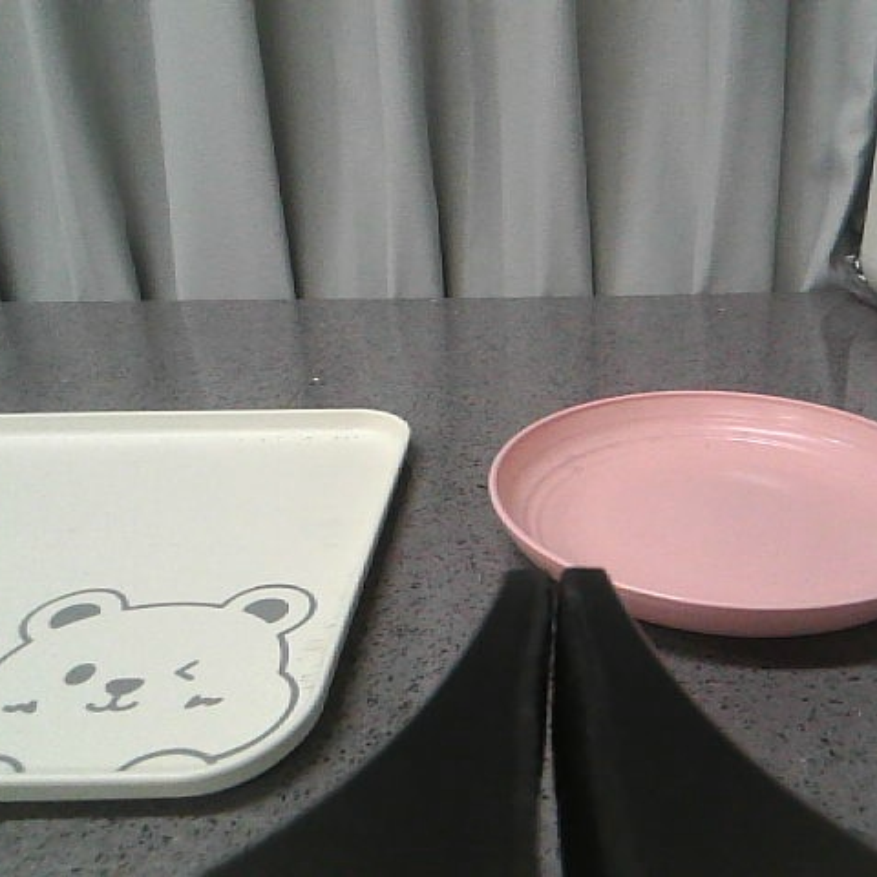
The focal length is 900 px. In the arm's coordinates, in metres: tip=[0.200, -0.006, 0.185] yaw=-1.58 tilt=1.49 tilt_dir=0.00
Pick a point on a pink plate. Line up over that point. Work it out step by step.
Pink plate: pixel (737, 512)
Spot straight below the gripper: below the picture
Error right in the picture ≈ 0.081 m
Error up in the picture ≈ 0.241 m
Picture right, in the arm's axes = (cos(yaw), sin(yaw)) = (cos(-1.58), sin(-1.58)) = (-0.009, -1.000)
Picture up, in the arm's axes = (-sin(yaw), cos(yaw)) = (1.000, -0.009)
Move = error right · picture right + error up · picture up = 0.081 · (-0.009, -1.000) + 0.241 · (1.000, -0.009) = (0.240, -0.083) m
Target = tip + move = (0.200, -0.006) + (0.240, -0.083) = (0.440, -0.089) m
Length of the move = √(0.240² + (-0.083)²) = 0.254 m
Already lined up (within 0.02 m)? 0.254 ≥ 0.02, so no
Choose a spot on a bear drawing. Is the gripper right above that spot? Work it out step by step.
Bear drawing: pixel (112, 684)
Spot straight below the gripper: below the picture
Error right in the picture ≈ -0.143 m
Error up in the picture ≈ 0.135 m
Picture right, in the arm's axes = (cos(yaw), sin(yaw)) = (cos(-1.58), sin(-1.58)) = (-0.009, -1.000)
Picture up, in the arm's axes = (-sin(yaw), cos(yaw)) = (1.000, -0.009)
Move = error right · picture right + error up · picture up = -0.143 · (-0.009, -1.000) + 0.135 · (1.000, -0.009) = (0.136, 0.142) m
Target = tip + move = (0.200, -0.006) + (0.136, 0.142) = (0.336, 0.136) m
Length of the move = √(0.136² + 0.142²) = 0.197 m
Lined up (within 0.02 m)? 0.197 ≥ 0.02, so no
